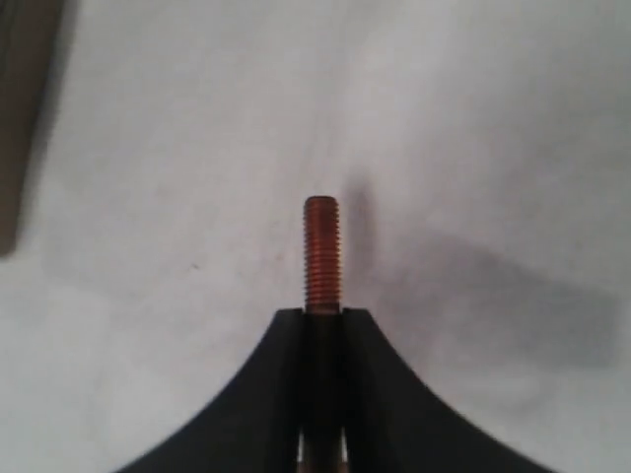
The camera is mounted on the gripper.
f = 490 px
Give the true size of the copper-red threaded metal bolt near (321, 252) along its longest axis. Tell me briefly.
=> Around 1.1 in, longest side.
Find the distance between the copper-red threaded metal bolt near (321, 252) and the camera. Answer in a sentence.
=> The copper-red threaded metal bolt near (321, 252) sits about 4.6 in away.
